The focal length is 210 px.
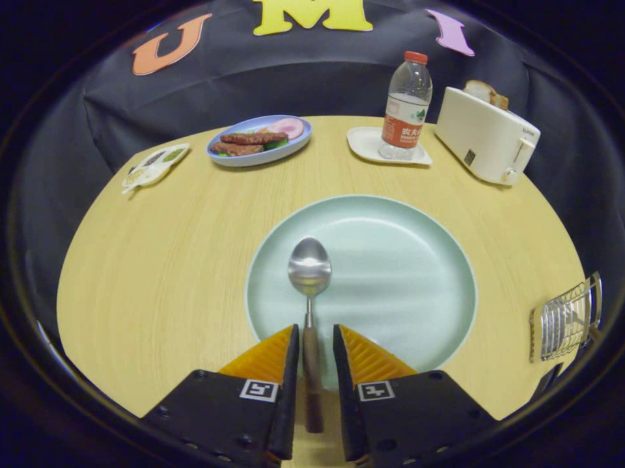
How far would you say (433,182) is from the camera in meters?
0.28

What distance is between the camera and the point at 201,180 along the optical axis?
1.047 feet

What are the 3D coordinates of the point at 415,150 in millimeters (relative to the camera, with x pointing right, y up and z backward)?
(173, 165, -300)

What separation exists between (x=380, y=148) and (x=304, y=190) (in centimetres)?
16.7

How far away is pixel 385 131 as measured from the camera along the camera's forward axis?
11.17 inches

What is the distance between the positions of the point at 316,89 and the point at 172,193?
512mm

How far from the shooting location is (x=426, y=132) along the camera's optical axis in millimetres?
403

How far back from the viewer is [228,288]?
19.0 centimetres

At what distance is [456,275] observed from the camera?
169 mm

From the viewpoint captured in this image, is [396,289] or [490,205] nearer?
[396,289]

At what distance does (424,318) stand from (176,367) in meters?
0.25

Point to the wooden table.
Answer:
[157, 259]

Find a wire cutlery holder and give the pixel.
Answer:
[568, 318]

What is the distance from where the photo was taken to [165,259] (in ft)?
0.71

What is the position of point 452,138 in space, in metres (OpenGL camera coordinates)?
(0.285, 0.231, -0.313)

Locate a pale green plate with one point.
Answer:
(405, 272)

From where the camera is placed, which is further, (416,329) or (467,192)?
(467,192)

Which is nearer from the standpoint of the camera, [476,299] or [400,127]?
[476,299]

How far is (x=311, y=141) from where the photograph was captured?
1.234 feet

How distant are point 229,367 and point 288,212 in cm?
20.7

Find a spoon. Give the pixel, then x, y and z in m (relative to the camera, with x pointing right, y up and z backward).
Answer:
(309, 272), at (-0.003, -0.040, -0.185)
